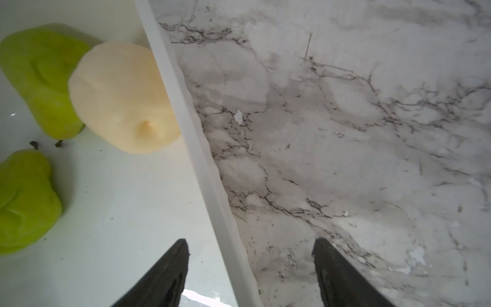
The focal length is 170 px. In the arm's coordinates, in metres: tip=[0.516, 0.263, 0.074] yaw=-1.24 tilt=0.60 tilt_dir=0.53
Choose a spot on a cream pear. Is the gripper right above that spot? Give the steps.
Cream pear: at (122, 101)
Where the gripper would land: (256, 223)
Offset right in the image ≈ -0.077 m
Offset up in the image ≈ 0.079 m
Image right, in the arm's axes = (cos(yaw), sin(yaw)) = (cos(-1.24), sin(-1.24)) = (0.325, -0.946)
Image up, in the arm's axes = (-sin(yaw), cos(yaw)) = (0.946, 0.325)
Move = offset right × image right + offset up × image up = -0.077 × (0.325, -0.946) + 0.079 × (0.946, 0.325) = (0.050, 0.099) m
New position = tip + move = (0.516, 0.263) + (0.050, 0.099) = (0.566, 0.362) m
Distance to move = √(0.050² + 0.099²) = 0.111 m
Lined up (within 0.02 m)? 0.111 ≥ 0.02, so no
